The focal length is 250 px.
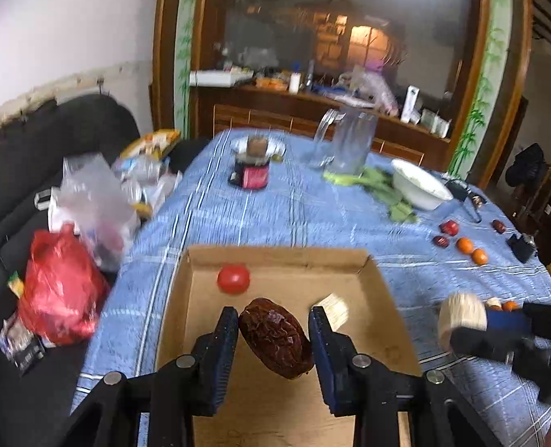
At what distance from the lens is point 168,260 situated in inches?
10.23

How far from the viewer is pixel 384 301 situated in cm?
23.2

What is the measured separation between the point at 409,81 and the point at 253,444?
1.32 meters

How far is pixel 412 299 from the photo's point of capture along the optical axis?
0.882 feet

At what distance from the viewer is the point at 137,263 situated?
250 mm

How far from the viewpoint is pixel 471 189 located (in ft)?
2.08

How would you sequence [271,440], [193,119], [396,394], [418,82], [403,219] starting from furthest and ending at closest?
[193,119] → [418,82] → [403,219] → [271,440] → [396,394]

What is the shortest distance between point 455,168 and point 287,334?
1.38 meters

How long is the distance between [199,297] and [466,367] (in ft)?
1.04

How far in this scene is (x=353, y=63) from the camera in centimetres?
94.2

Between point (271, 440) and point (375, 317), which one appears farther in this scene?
point (375, 317)

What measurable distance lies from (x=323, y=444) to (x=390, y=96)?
44.16 inches

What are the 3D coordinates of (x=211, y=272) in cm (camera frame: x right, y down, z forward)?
(-7.0, 5.3, 26.0)

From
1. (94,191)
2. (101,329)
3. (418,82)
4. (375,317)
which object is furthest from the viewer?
(418,82)

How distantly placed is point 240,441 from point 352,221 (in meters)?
0.33

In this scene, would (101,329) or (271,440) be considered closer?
(271,440)

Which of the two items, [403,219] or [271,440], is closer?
[271,440]

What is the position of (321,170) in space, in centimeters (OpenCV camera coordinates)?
(9.5, -11.2, 50.9)

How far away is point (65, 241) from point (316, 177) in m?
0.59

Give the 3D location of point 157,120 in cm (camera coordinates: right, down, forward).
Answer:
(-65.9, -60.1, 122.0)

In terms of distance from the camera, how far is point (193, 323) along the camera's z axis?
212mm

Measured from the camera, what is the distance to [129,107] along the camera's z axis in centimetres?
116.2

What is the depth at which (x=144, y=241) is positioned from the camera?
27.9 cm
